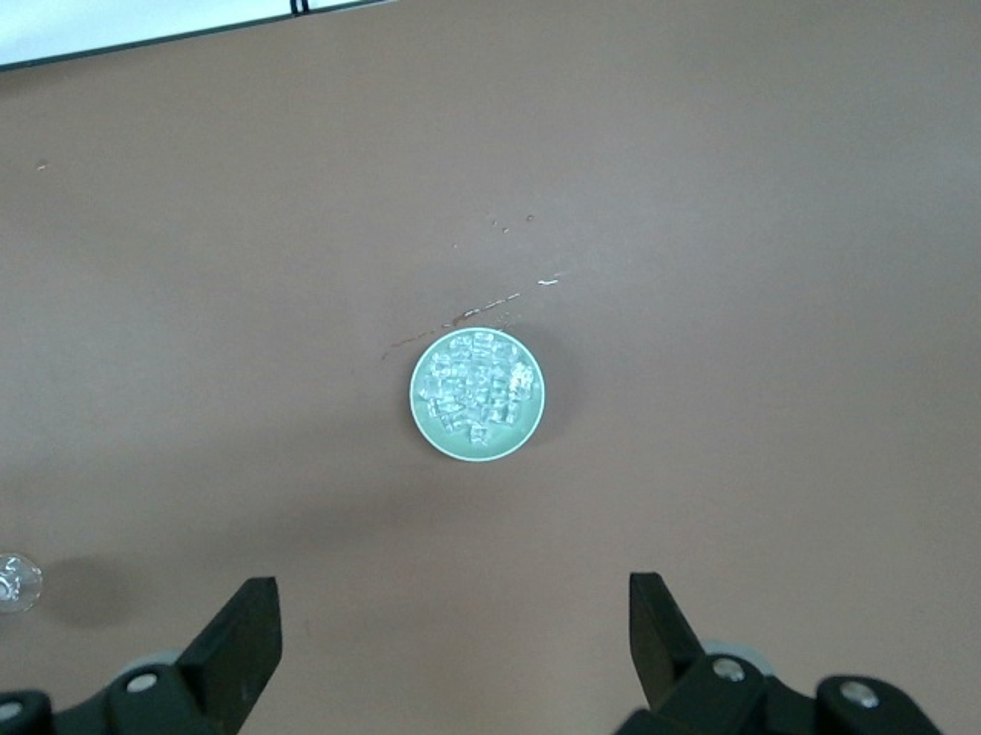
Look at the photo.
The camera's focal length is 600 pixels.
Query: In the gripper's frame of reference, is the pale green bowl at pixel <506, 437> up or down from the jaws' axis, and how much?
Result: 6.0 centimeters down
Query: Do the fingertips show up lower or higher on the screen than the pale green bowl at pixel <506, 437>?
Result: lower
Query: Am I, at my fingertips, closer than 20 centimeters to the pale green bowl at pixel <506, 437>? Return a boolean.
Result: false
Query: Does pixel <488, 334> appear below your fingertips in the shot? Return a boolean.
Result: false
